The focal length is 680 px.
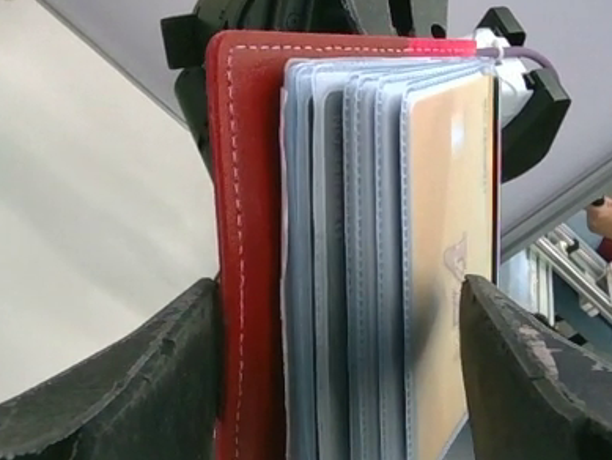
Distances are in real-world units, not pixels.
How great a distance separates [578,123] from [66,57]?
65.3 cm

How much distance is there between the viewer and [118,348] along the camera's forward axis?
0.103 meters

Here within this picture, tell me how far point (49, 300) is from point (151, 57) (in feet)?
1.380

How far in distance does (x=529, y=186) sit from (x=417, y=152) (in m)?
0.847

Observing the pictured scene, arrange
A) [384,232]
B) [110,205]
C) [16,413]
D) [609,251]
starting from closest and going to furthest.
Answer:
1. [16,413]
2. [384,232]
3. [110,205]
4. [609,251]

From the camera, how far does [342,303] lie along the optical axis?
13.4cm

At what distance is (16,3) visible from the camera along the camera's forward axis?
0.840m

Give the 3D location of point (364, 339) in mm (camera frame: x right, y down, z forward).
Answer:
(12, 21, 134)

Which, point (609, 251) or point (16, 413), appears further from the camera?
point (609, 251)

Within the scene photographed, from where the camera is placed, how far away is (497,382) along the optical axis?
99 millimetres

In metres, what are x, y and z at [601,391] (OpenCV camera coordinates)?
(0.036, 0.020, 0.082)

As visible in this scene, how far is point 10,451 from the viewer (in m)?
0.062

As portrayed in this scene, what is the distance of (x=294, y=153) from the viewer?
12.6cm

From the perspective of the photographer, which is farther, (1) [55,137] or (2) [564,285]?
(2) [564,285]

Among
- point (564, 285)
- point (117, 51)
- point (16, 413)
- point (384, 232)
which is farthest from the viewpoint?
point (564, 285)

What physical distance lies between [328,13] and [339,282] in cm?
13.9

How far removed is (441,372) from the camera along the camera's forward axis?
0.500ft

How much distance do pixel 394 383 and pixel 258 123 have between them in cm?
5.8

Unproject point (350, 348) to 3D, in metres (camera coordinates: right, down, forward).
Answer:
(0.009, 0.023, 0.136)

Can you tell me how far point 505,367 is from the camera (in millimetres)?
95

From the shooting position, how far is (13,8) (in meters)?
0.834

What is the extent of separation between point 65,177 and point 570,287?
1177 millimetres

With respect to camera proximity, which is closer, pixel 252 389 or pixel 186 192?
pixel 252 389
